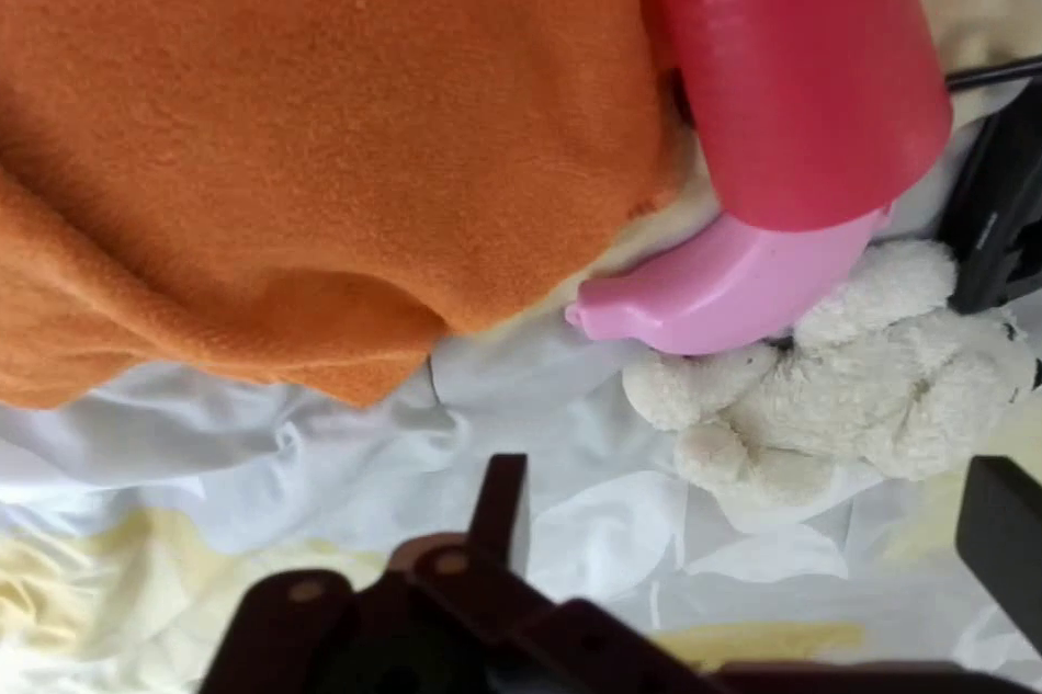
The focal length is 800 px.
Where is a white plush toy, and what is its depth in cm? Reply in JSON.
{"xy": [898, 377], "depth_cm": 38.0}
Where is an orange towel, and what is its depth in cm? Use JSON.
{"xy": [260, 188], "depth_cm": 18.9}
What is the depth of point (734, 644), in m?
0.742
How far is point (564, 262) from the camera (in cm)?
27.6
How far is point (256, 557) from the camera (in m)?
0.506
